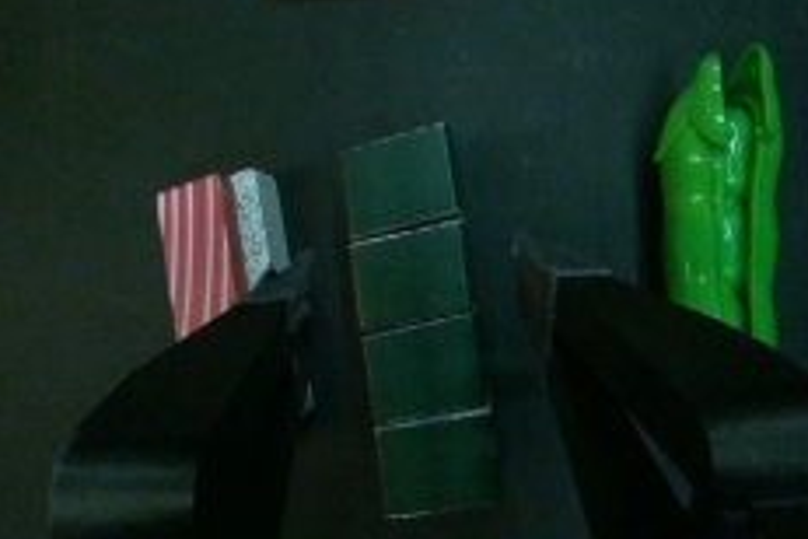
1. Trimming the image from the bottom edge upward, which of the red-striped block at pixel x=208, y=278 or the dark green block at pixel x=404, y=180 stays visible longer?
The dark green block
2. Drawing a vertical line through the red-striped block at pixel x=208, y=278, how many of the dark green block at pixel x=404, y=180 and the red-striped block at pixel x=208, y=278 lie strictly to its right in the picture: none or one?
One
3. In a horizontally flipped copy of this photo, is the dark green block at pixel x=404, y=180 to the left or right of the red-striped block at pixel x=208, y=278?
Left
4. To crop the dark green block at pixel x=404, y=180 out of the photo while keeping the red-striped block at pixel x=208, y=278, which edge should you trim from: top or bottom?
Top
